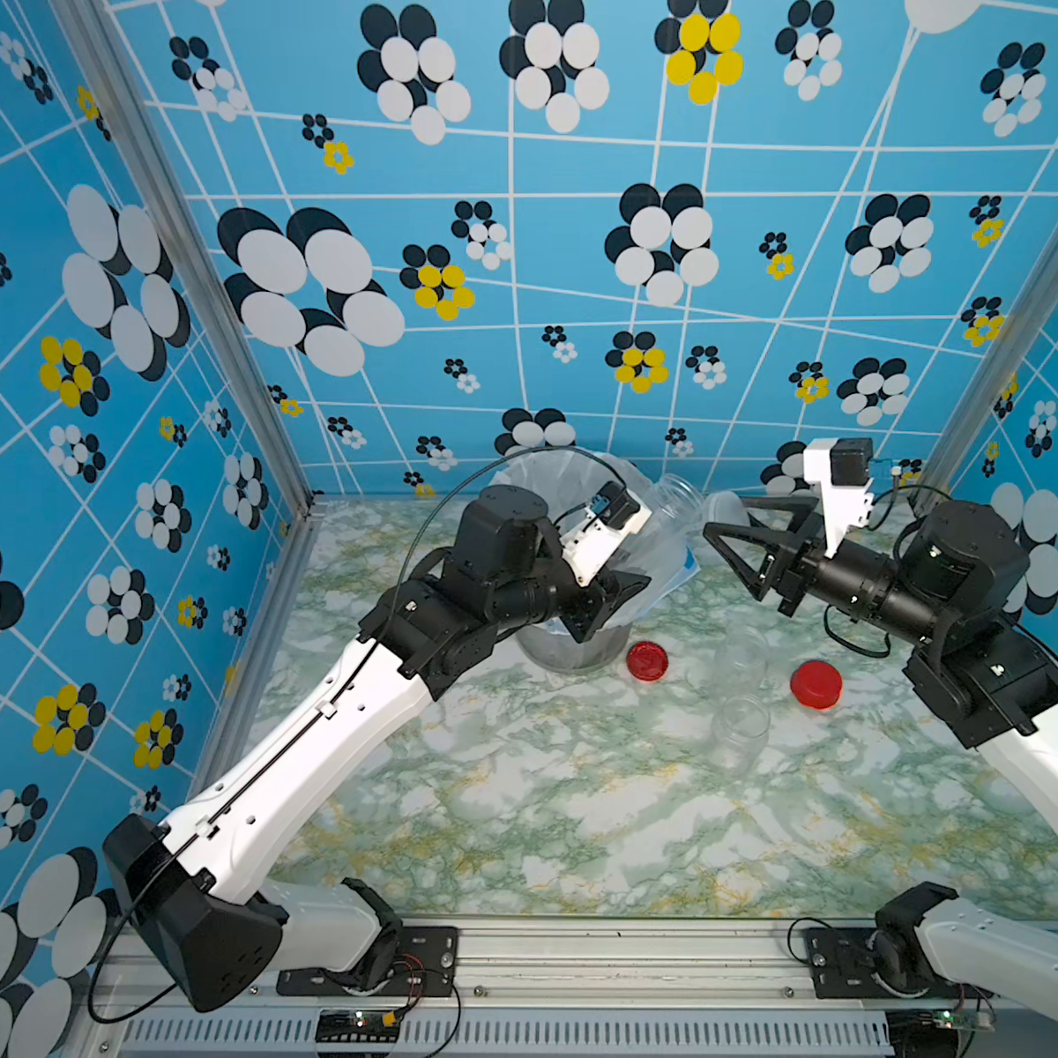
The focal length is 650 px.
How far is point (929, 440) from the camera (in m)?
1.165
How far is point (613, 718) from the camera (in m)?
0.950
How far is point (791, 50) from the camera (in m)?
0.743
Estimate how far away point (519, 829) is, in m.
0.853
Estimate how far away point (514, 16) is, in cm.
71.9
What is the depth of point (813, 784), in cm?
88.7
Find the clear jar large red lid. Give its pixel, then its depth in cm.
(735, 747), 92.8 cm
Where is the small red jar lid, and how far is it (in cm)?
(647, 661), 101.1 cm
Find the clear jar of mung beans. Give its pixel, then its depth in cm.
(746, 674), 100.9 cm
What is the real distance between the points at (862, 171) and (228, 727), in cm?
118.2
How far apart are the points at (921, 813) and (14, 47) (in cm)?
132.9
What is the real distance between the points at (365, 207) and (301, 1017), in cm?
99.3
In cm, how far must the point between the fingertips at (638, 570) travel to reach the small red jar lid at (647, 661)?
37.0
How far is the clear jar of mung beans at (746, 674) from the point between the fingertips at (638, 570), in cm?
42.5
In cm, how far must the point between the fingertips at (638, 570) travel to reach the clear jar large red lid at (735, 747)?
39.6
